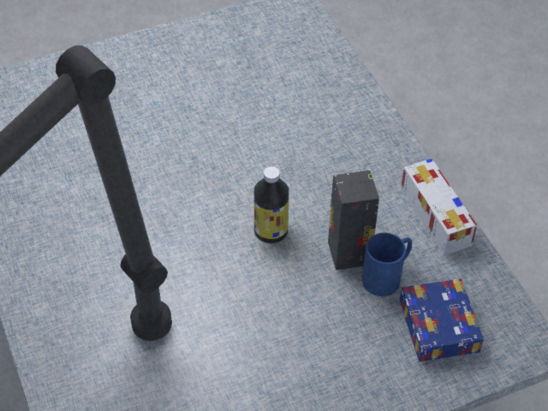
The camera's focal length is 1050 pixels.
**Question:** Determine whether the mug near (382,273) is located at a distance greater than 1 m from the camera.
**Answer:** yes

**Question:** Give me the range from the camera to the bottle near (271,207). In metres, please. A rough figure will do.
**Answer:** approx. 2.0 m

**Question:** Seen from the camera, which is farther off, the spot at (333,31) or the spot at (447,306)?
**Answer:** the spot at (333,31)

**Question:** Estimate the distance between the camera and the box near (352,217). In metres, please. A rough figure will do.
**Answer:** approx. 2.0 m

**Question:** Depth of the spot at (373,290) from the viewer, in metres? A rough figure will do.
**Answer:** approx. 2.0 m

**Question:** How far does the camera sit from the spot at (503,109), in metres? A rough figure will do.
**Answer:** approx. 3.4 m

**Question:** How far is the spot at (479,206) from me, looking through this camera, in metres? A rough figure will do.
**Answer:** approx. 3.1 m

